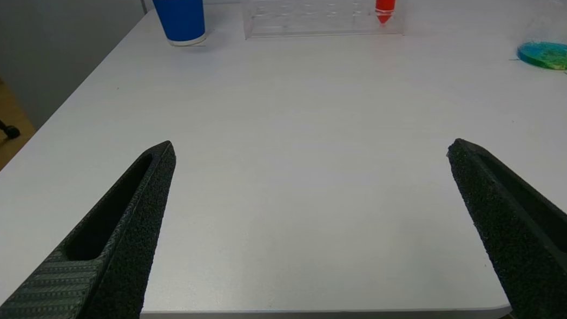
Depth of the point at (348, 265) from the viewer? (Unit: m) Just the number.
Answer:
0.235
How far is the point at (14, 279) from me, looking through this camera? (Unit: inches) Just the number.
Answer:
9.6
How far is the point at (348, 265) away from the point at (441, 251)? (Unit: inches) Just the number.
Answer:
2.6
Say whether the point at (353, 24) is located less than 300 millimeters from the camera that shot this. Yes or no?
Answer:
No.
